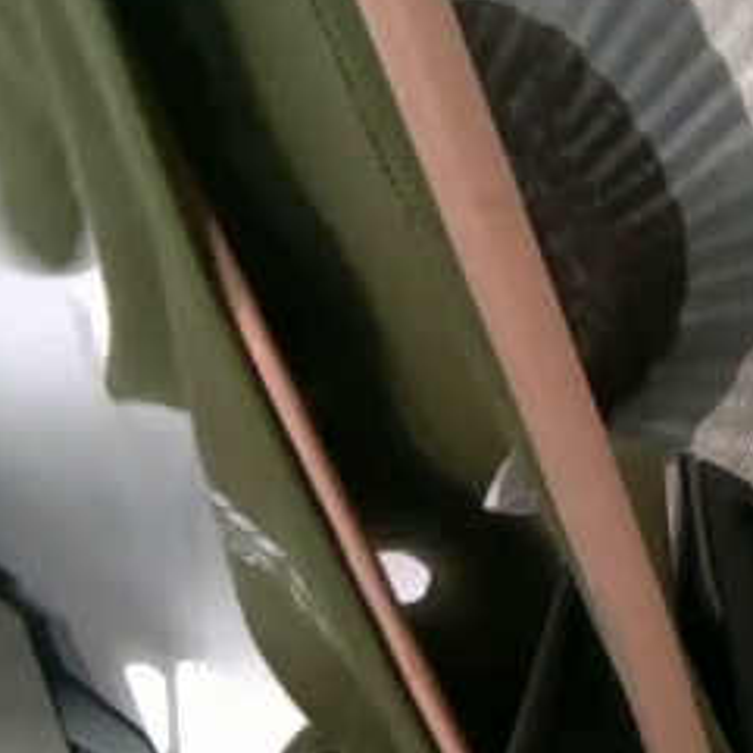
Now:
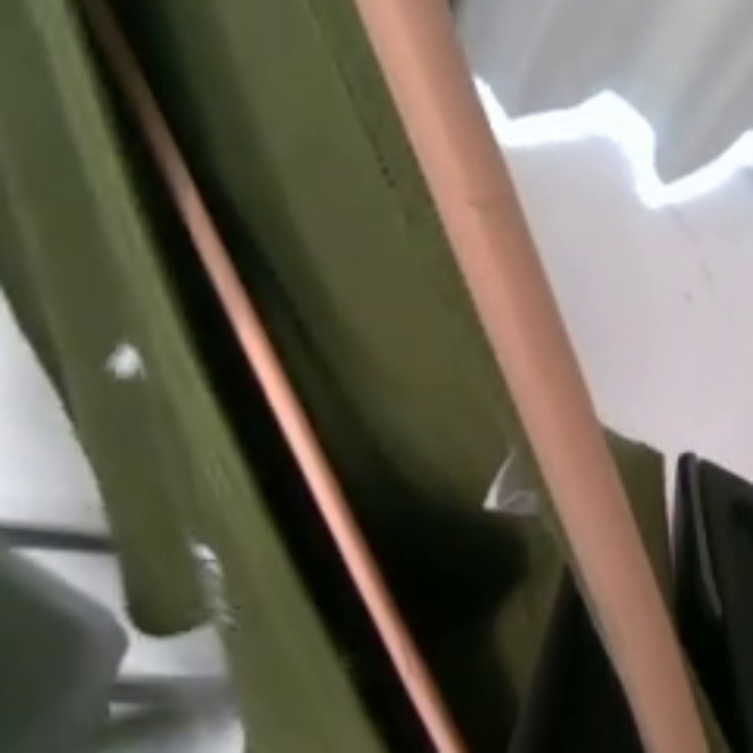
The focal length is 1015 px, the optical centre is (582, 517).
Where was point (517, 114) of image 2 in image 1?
out of view
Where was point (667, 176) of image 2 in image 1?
out of view
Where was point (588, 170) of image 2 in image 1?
out of view
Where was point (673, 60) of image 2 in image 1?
out of view
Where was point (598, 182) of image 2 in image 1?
out of view
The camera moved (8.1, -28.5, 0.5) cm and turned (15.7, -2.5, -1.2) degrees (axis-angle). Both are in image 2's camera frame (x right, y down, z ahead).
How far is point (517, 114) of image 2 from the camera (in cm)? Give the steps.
Same point in image 1: out of view, so can't triangulate
Depth: about 123.6 cm
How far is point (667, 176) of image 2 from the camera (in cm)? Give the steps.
Same point in image 1: out of view, so can't triangulate
Depth: about 132.0 cm
